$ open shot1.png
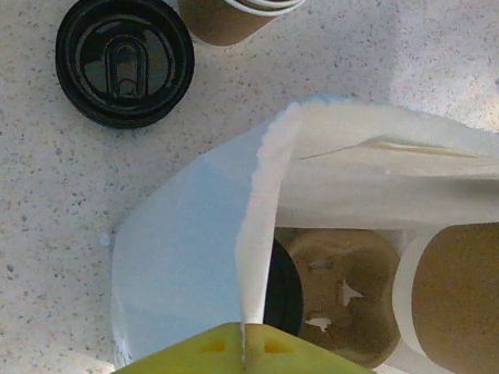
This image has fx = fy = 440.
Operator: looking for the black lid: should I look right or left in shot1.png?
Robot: Left
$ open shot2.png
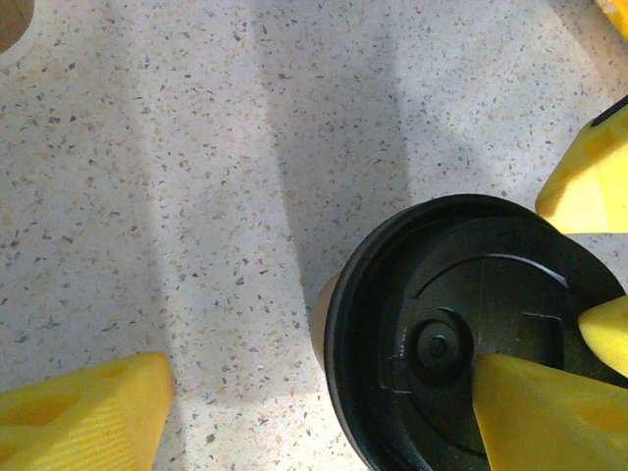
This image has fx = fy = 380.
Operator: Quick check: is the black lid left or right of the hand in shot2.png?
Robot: Right
